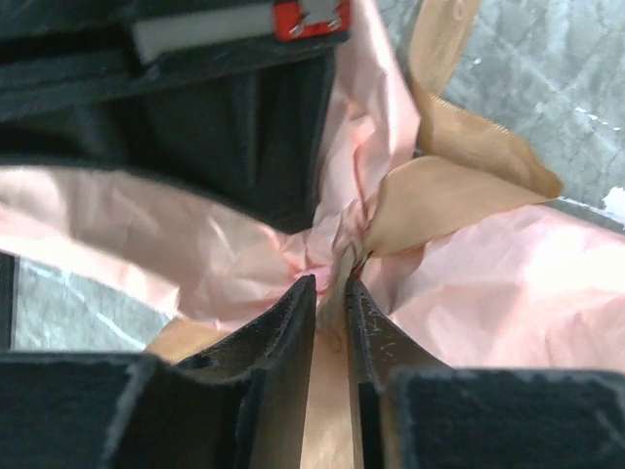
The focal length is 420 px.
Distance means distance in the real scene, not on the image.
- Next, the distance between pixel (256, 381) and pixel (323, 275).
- 10.1cm.
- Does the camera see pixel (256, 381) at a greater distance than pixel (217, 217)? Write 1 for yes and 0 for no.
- 0
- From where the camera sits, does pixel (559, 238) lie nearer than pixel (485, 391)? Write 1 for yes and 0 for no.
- 0
